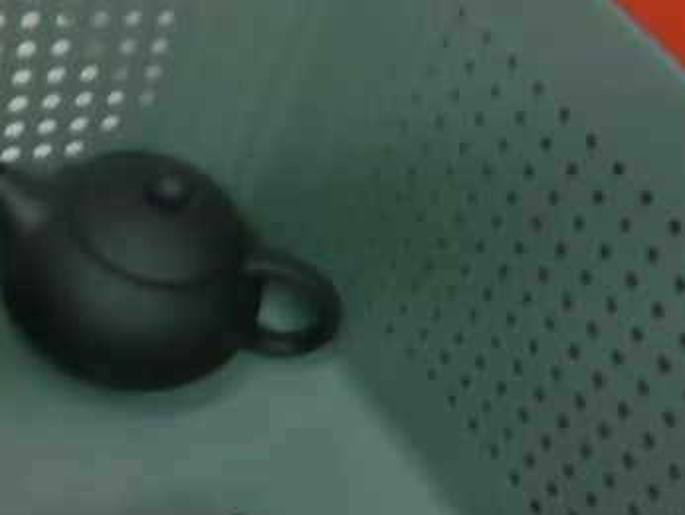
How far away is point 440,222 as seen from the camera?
0.364 metres

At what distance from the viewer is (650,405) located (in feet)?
1.049

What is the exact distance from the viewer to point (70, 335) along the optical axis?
35.6cm

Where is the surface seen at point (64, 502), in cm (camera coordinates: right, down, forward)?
(-8.0, 7.0, 34.6)

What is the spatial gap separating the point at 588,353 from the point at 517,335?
2.6cm

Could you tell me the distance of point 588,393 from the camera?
33.6 cm

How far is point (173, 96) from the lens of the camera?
39.8 cm

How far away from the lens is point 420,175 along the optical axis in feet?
1.200

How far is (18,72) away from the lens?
1.153 feet

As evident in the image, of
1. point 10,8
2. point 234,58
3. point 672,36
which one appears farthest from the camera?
point 234,58

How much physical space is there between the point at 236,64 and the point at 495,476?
0.510 feet

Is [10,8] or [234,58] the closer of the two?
[10,8]

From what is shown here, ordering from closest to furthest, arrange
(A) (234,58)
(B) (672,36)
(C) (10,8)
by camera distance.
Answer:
(B) (672,36)
(C) (10,8)
(A) (234,58)

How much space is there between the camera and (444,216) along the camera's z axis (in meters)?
0.363

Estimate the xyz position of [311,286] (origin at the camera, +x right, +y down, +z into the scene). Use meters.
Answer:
(-0.010, 0.010, 0.408)

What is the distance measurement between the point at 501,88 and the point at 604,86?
35 mm

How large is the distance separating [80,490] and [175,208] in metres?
0.088

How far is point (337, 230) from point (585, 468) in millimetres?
116

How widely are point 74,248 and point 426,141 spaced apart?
0.357ft

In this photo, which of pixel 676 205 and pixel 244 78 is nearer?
pixel 676 205

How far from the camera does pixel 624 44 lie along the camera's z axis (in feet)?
0.970

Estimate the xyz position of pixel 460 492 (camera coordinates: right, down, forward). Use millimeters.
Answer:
(38, 76, 387)

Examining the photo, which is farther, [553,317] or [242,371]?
[242,371]
